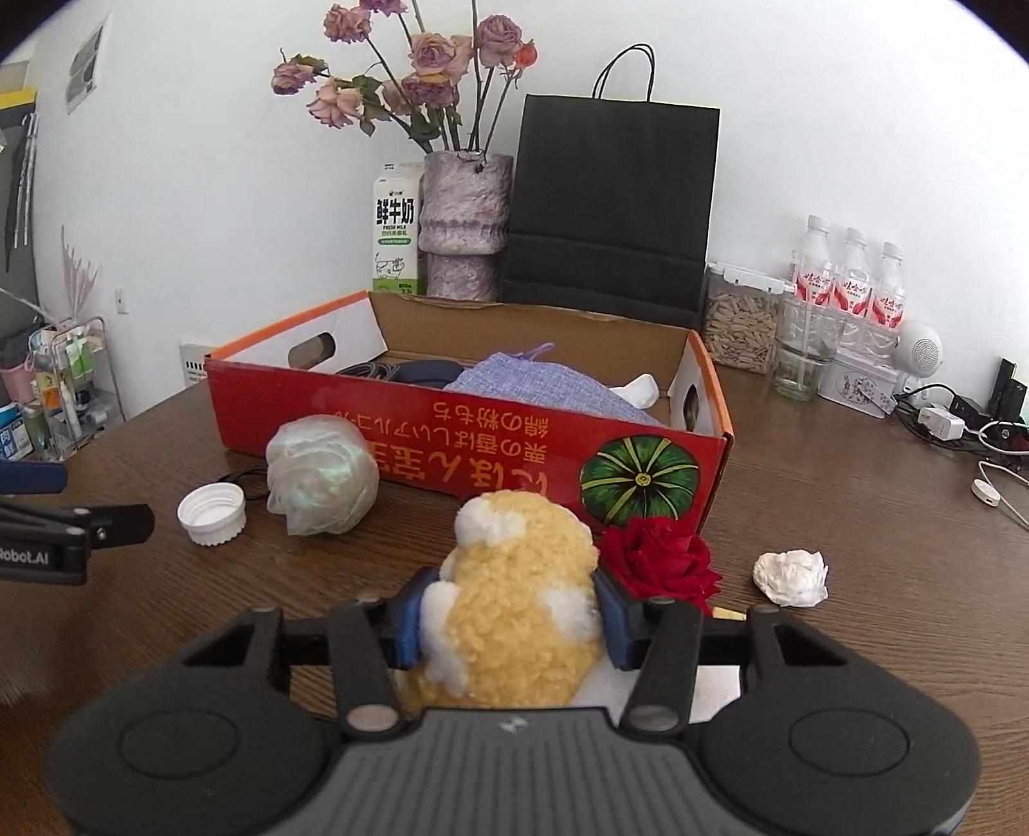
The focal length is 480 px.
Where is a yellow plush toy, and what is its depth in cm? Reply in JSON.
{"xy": [509, 613], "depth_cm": 10.6}
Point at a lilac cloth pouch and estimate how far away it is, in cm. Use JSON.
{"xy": [501, 375], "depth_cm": 29.9}
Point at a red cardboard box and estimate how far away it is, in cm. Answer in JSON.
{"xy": [462, 445], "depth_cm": 24.7}
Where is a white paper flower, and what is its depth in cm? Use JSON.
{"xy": [791, 579], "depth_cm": 20.6}
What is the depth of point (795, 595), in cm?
20.3
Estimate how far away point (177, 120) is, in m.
0.74
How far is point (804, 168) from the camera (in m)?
0.48
